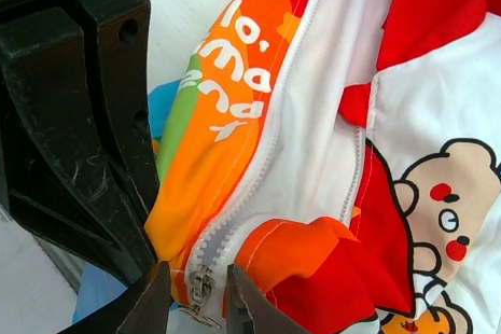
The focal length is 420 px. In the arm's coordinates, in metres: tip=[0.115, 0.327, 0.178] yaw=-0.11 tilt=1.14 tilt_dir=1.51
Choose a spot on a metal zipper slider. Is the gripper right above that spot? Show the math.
Metal zipper slider: pixel (200, 287)
Going straight down, the gripper lands at: (201, 279)
Error right in the picture: about -0.001 m
Error up in the picture: about -0.002 m
Picture right, in the arm's axes = (cos(yaw), sin(yaw)) = (cos(-0.11), sin(-0.11)) = (0.994, -0.110)
Picture up, in the arm's axes = (-sin(yaw), cos(yaw)) = (0.110, 0.994)
Move = error right * picture right + error up * picture up = -0.001 * (0.994, -0.110) + (-0.002) * (0.110, 0.994) = (-0.001, -0.002) m
New position = tip + move = (0.115, 0.327) + (-0.001, -0.002) = (0.114, 0.325) m
Distance to move = sqrt((-0.001)^2 + (-0.002)^2) = 0.002 m
Lined up (within 0.02 m)? 0.002 < 0.02, so yes
